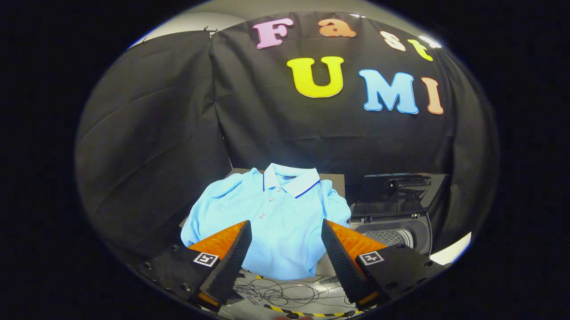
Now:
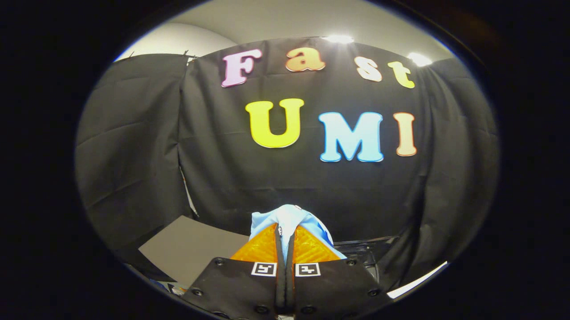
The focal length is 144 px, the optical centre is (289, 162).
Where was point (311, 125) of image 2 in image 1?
[351, 79]
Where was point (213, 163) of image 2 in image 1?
[257, 116]
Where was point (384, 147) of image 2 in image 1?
[418, 102]
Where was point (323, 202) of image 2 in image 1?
[367, 151]
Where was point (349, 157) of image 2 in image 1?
[389, 107]
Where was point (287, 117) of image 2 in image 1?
[330, 70]
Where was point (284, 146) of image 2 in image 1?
[329, 95]
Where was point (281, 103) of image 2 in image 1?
[322, 59]
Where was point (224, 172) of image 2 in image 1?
[269, 124]
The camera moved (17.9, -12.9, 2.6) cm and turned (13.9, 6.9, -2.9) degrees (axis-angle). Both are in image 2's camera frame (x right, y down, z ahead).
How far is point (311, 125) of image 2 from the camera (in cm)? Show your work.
Match in image 1: (351, 79)
Lens distortion: too large to triangulate
Depth by eye ≈ 74.0 cm
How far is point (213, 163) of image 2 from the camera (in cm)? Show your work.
Match in image 1: (257, 116)
Lens distortion: too large to triangulate
Depth by eye ≈ 76.0 cm
